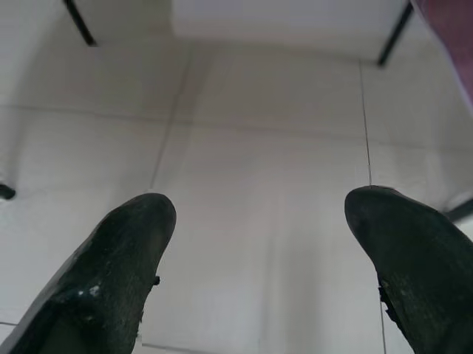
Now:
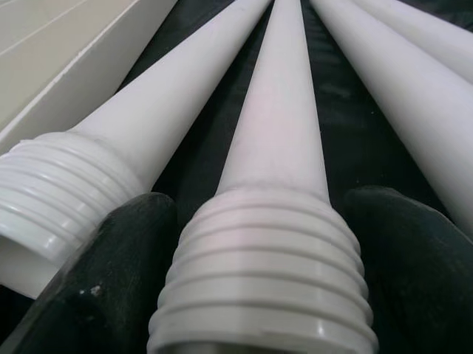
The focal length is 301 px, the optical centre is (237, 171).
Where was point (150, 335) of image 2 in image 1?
out of view
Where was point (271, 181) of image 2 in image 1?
out of view
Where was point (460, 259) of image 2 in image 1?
on the gripper
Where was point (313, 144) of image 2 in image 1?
out of view
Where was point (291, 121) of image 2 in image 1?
out of view
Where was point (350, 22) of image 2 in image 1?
out of view
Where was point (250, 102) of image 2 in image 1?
out of view
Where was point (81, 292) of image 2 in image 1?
on the gripper
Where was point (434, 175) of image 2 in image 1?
out of view
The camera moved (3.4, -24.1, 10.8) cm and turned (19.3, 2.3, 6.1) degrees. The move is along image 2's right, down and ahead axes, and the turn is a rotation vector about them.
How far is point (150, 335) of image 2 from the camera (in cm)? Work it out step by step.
Same point in image 1: out of view, so can't triangulate
Estimated depth ~ 6.1 cm
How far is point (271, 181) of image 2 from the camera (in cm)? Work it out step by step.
Same point in image 1: out of view, so can't triangulate
Estimated depth ~ 7.7 cm
